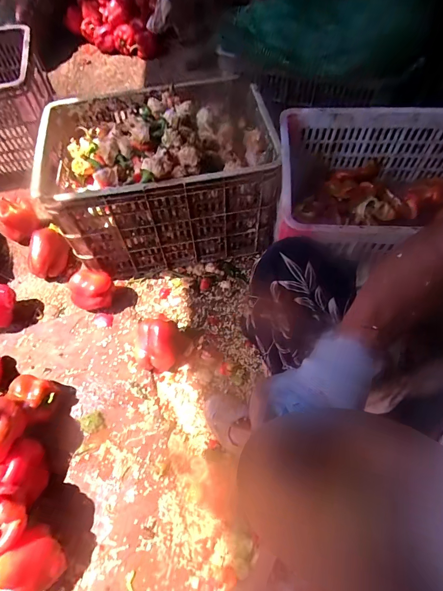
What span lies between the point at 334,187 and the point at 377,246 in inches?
9.93

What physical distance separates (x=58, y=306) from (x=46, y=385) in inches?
9.76

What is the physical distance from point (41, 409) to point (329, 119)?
0.889 meters

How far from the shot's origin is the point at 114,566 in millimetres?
589

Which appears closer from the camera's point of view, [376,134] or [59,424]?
[59,424]

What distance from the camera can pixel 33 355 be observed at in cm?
79.1

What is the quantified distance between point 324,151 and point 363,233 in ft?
1.229

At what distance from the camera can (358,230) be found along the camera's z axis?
0.587 meters

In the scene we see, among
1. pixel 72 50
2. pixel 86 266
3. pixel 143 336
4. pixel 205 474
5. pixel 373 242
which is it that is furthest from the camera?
pixel 72 50

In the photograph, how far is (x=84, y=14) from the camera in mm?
1550

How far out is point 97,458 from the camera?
676mm

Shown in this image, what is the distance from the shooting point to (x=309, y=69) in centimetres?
87.4

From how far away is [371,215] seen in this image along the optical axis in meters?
0.760

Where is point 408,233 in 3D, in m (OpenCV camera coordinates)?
(0.329, -0.110, 0.588)

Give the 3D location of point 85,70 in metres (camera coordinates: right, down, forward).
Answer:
(-0.605, -1.000, 1.487)

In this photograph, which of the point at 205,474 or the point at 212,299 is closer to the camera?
the point at 205,474

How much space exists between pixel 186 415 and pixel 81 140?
28.65 inches

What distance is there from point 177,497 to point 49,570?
225 mm

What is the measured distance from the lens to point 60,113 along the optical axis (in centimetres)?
83.5

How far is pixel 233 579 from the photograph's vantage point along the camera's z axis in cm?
57.7

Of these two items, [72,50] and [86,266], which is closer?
[86,266]

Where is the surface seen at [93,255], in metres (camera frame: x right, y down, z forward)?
(-0.314, -0.099, 0.819)

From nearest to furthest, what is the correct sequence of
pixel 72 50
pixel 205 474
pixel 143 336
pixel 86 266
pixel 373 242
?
pixel 373 242 < pixel 205 474 < pixel 143 336 < pixel 86 266 < pixel 72 50
